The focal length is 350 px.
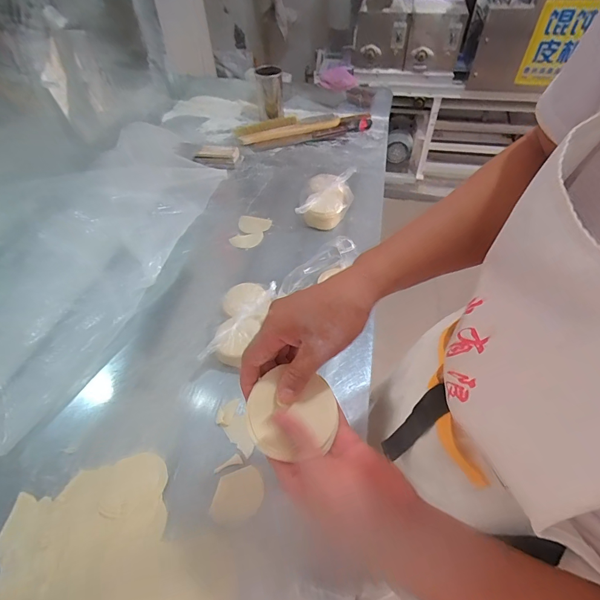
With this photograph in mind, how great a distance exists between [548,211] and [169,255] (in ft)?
2.485

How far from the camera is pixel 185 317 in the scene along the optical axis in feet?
2.456

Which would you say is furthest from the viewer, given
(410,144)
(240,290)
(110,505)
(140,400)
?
(410,144)

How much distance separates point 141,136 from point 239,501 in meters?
0.934

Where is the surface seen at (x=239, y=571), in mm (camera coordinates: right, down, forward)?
(-80, 360, 469)

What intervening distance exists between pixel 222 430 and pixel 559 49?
2.306m

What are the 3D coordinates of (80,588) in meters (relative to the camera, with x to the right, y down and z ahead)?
(-0.267, 0.350, 0.431)

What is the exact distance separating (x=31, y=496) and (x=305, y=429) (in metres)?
0.486

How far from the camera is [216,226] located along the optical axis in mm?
926

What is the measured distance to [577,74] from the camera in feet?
0.875

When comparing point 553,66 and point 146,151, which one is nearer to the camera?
point 146,151

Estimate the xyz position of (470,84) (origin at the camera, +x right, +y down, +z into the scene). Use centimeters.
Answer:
(95.5, -120.3, 196.8)

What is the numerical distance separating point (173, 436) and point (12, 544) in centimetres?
24.0

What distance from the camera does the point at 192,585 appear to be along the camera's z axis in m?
0.457

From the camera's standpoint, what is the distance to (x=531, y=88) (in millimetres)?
1934

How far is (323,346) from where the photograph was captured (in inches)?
12.52

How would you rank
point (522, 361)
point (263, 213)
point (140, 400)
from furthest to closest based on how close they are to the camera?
point (263, 213) > point (140, 400) > point (522, 361)

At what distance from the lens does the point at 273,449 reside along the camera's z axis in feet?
1.070

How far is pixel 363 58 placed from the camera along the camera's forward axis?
6.621ft

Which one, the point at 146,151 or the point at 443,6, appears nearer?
the point at 146,151

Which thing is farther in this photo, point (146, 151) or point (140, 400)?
point (146, 151)

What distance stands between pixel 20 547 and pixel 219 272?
570mm

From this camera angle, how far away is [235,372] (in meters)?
0.653
